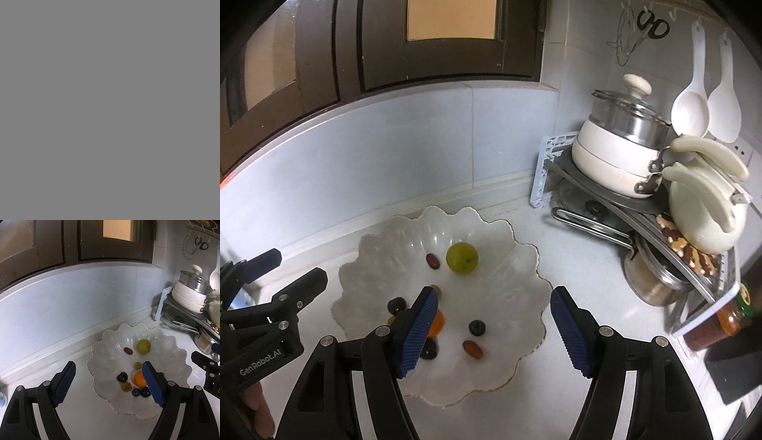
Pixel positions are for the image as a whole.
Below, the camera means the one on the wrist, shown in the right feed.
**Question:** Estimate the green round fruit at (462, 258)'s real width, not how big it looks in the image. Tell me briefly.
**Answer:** About 4.8 centimetres across.

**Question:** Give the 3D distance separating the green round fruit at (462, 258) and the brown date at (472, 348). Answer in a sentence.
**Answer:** I'd say 12.7 centimetres.

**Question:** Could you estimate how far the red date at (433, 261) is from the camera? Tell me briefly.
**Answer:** Roughly 32.1 centimetres from the viewpoint.

